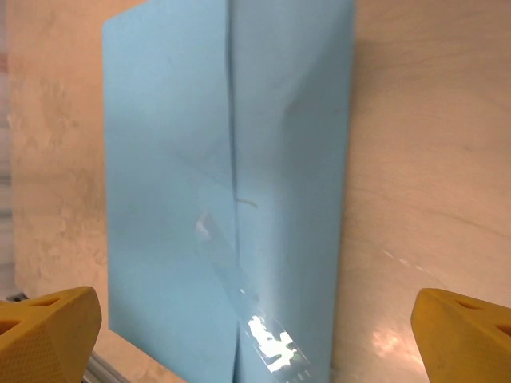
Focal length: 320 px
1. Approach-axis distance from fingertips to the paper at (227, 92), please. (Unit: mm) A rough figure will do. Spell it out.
Seventy-nine millimetres
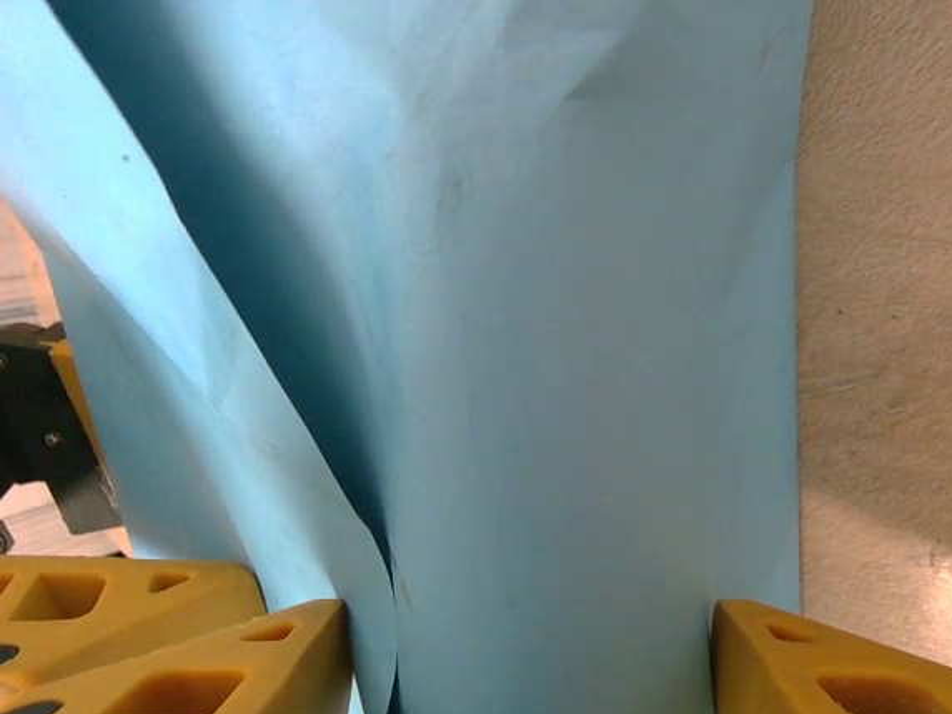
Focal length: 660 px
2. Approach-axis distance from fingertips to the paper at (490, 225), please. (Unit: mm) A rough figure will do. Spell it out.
Eight millimetres
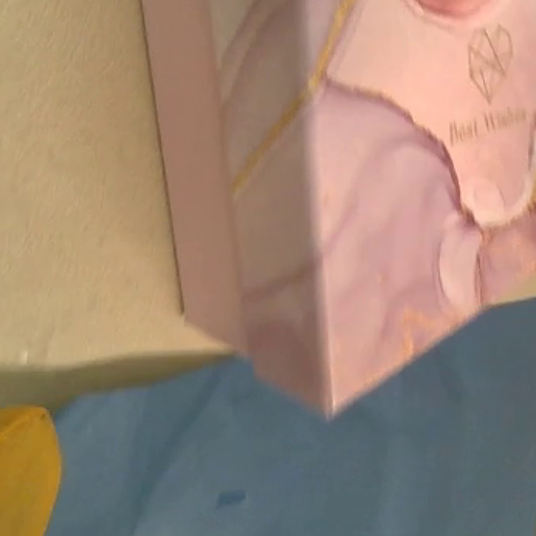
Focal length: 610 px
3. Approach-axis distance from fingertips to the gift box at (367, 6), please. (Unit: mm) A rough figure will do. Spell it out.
Seventy-four millimetres
